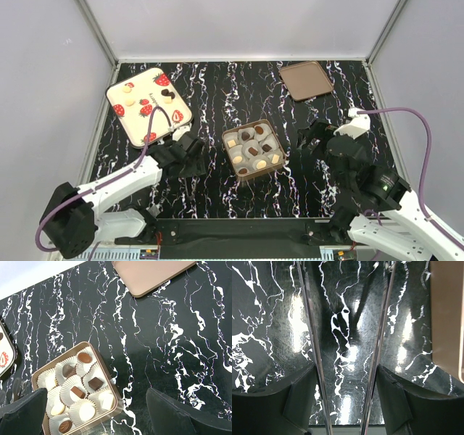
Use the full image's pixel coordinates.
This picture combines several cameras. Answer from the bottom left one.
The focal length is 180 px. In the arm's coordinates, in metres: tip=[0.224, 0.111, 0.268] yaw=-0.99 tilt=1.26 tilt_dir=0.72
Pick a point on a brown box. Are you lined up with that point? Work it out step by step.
Brown box: pixel (88, 426)
Going straight down, the gripper lands at: (147, 418)
Gap right in the image ≈ -0.122 m
Gap up in the image ≈ -0.016 m
Image right, in the arm's axes = (cos(yaw), sin(yaw)) = (cos(-0.99), sin(-0.99)) = (0.549, -0.836)
Image up, in the arm's axes = (-sin(yaw), cos(yaw)) = (0.836, 0.549)
Move = gap right × image right + gap up × image up = -0.122 × (0.549, -0.836) + (-0.016) × (0.836, 0.549) = (-0.080, 0.093) m
New position = tip + move = (0.224, 0.111) + (-0.080, 0.093) = (0.144, 0.204) m
Length of the move = √((-0.080)² + 0.093²) = 0.123 m
Lined up (within 0.02 m)? 0.123 ≥ 0.02, so no
